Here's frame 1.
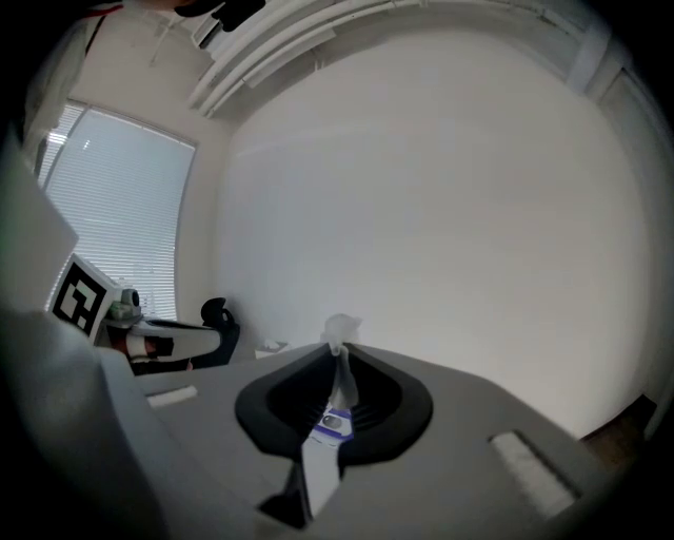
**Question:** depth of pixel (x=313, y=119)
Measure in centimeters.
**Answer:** ~67.7cm.

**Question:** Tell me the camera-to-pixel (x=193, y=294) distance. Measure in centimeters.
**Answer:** ~89.1cm.

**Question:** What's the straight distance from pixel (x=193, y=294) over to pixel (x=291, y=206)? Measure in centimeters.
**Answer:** ~97.5cm.

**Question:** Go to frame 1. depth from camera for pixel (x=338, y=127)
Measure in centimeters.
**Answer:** ~60.6cm.

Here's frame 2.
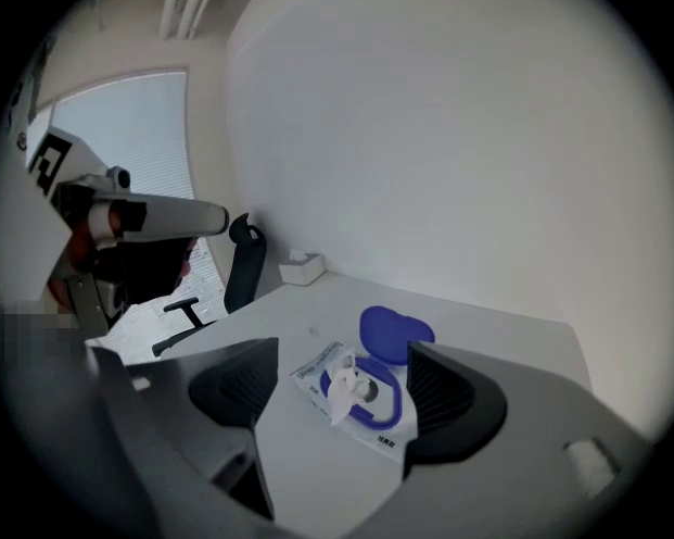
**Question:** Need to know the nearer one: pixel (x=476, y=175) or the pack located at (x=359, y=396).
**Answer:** The pack located at (x=359, y=396).

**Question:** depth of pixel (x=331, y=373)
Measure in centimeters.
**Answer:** ~17.6cm.

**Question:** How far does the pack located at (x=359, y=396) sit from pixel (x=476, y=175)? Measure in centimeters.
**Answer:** ~37.7cm.

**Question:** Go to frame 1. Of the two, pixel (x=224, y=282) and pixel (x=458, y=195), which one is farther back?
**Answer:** Pixel (x=224, y=282).

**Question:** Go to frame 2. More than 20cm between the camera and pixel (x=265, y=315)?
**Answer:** Yep.

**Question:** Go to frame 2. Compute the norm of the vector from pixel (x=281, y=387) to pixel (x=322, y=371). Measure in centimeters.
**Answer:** ~7.7cm.

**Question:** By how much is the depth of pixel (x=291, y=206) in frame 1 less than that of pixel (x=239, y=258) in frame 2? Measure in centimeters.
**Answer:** 15.1cm.

